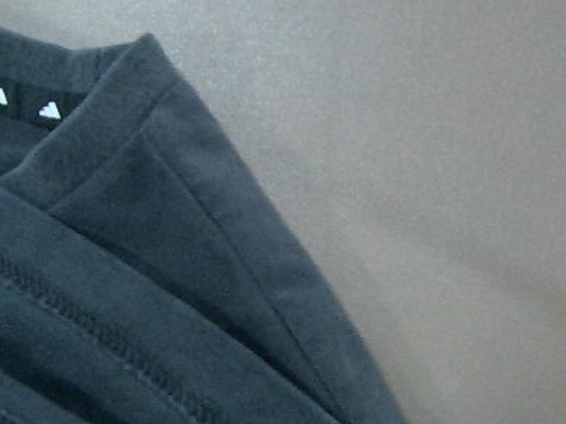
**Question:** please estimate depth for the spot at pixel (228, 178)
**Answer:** 0.171m

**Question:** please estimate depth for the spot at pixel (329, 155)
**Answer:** 0.174m

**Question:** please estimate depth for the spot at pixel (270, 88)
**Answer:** 0.181m

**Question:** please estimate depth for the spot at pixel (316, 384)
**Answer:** 0.158m

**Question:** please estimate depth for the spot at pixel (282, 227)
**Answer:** 0.168m

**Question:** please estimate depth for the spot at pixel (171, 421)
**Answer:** 0.158m

